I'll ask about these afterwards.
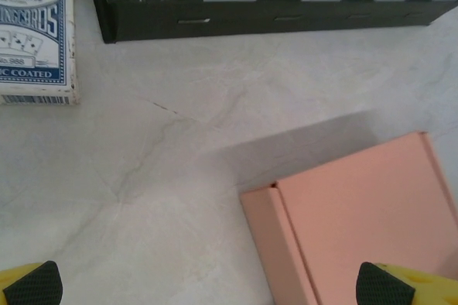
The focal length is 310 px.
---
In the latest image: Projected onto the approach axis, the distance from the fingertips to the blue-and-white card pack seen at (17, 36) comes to 4.3 inches.
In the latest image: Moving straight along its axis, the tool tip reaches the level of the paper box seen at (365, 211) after 3.7 inches.
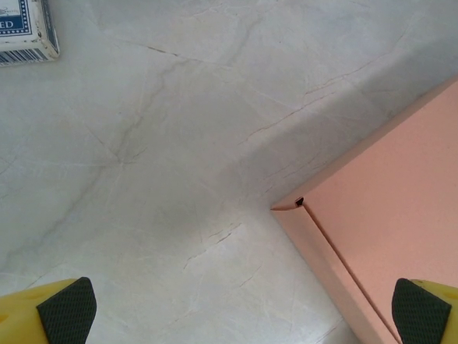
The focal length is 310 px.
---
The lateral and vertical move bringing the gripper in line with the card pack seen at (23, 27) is 4.2 inches left and 2.9 inches up.
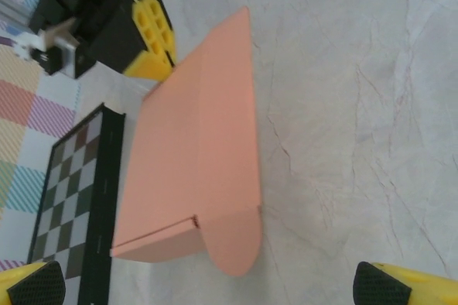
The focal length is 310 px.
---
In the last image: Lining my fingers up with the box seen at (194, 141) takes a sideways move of 0.3 inches left.
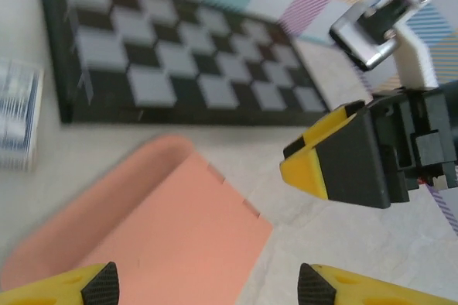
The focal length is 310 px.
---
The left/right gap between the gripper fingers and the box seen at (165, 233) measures 1.2 inches left.
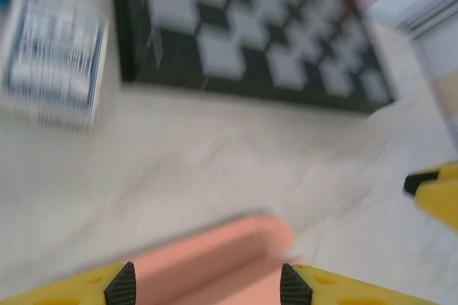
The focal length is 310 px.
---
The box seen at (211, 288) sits 5.5 inches from the gripper's fingertips.
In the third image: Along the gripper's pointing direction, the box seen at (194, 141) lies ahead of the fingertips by 4.7 inches.
